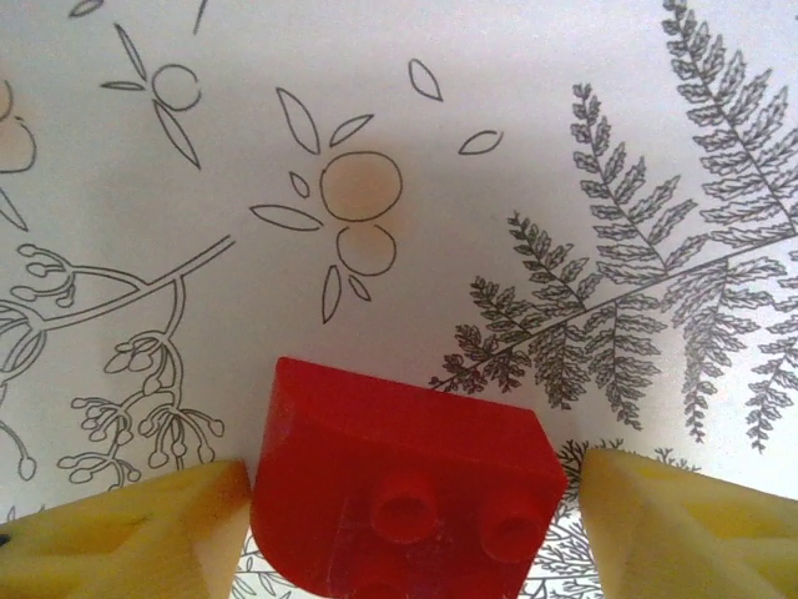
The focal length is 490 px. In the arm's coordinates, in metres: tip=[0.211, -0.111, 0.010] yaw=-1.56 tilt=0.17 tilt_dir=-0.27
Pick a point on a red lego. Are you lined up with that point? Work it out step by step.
Red lego: pixel (403, 492)
Where the gripper would land: (412, 478)
Offset right in the image ≈ -0.003 m
Offset up in the image ≈ 0.014 m (measured parallel to the ground, though from here the point appears below the landing spot)
Image right, in the arm's axes = (cos(yaw), sin(yaw)) = (cos(-1.56), sin(-1.56)) = (0.011, -1.000)
Image up, in the arm's axes = (-sin(yaw), cos(yaw)) = (1.000, 0.011)
Move = offset right × image right + offset up × image up = -0.003 × (0.011, -1.000) + 0.014 × (1.000, 0.011) = (0.014, 0.003) m
Target = tip + move = (0.211, -0.111) + (0.014, 0.003) = (0.225, -0.108) m
Distance to move = √(0.014² + 0.003²) = 0.014 m
Lined up (within 0.02 m)? 0.014 < 0.02, so yes
